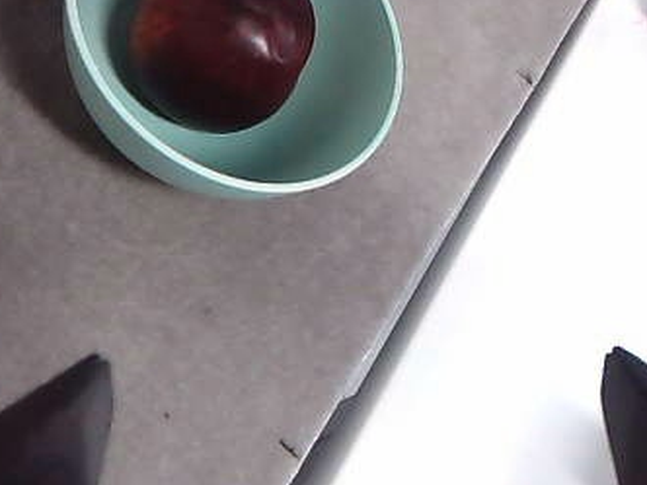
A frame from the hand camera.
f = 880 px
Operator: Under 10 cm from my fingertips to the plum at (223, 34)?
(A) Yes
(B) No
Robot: B
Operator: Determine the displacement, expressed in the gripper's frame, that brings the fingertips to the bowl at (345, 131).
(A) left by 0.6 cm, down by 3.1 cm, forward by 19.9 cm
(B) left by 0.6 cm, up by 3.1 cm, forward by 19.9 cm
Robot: A
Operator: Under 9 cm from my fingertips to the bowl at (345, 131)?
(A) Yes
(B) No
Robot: B
